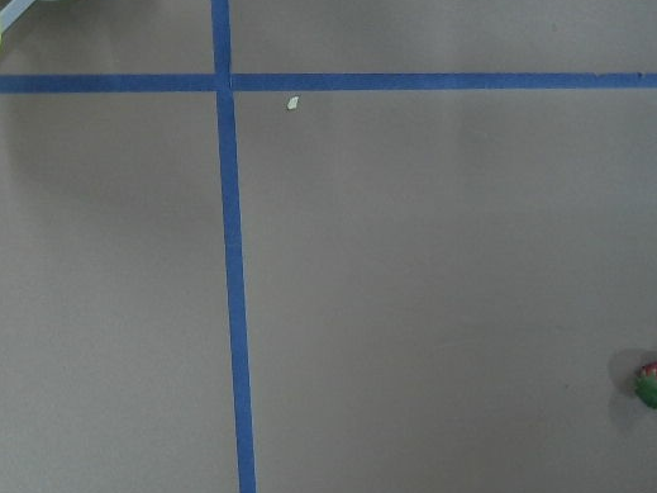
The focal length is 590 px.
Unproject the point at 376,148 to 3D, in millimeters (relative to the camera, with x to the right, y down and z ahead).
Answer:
(29, -59, 356)

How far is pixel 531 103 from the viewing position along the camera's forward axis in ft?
1.210

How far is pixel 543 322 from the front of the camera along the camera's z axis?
1.245ft

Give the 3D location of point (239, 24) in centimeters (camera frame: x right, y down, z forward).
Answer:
(-5.0, -12.6, 34.0)

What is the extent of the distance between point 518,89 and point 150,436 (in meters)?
0.307

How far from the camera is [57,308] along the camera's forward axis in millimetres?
335

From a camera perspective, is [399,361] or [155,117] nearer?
[155,117]

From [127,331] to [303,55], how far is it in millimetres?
189

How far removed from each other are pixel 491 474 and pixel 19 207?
0.330 metres

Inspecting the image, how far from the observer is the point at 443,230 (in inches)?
14.39

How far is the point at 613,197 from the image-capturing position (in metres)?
0.381

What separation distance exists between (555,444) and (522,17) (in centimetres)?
27.6

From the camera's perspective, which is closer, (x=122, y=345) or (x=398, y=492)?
(x=122, y=345)

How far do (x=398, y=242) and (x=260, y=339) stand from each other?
4.02 inches

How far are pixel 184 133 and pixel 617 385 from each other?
0.323m

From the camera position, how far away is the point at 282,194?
13.76 inches

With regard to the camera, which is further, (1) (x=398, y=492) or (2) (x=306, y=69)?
(1) (x=398, y=492)

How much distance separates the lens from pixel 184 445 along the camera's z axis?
35.0 cm

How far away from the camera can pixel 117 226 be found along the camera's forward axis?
0.337 meters

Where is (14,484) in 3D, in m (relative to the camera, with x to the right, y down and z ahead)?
(-0.179, 0.136, 0.337)

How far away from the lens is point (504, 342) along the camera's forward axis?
1.235ft
